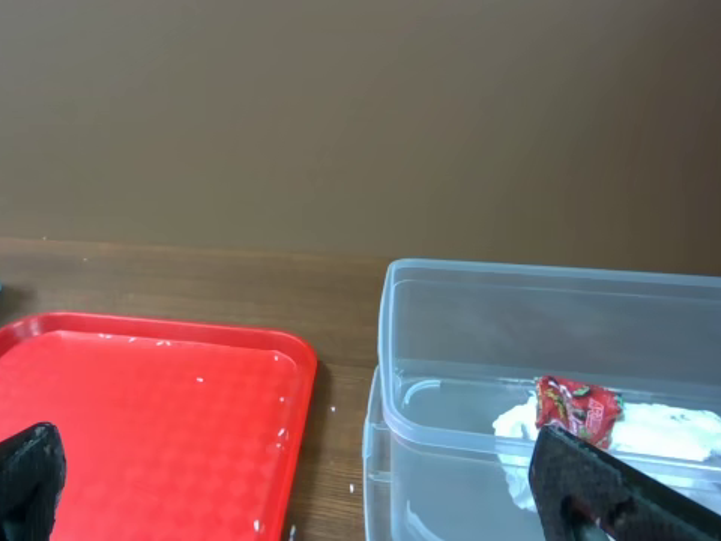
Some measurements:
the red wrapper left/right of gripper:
right
